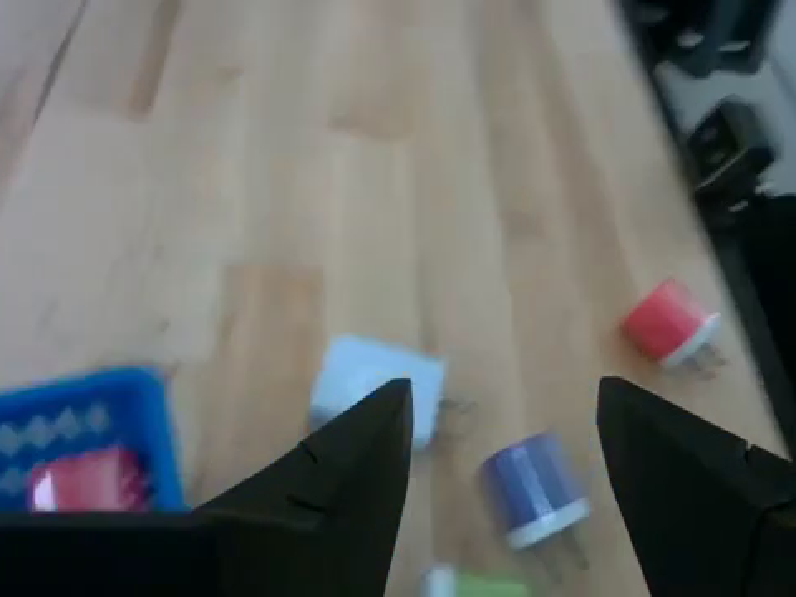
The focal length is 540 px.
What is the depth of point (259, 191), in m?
0.257
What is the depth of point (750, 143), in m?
0.308
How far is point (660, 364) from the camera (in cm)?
27.1
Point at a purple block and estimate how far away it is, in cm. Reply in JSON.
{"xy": [531, 486], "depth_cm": 19.4}
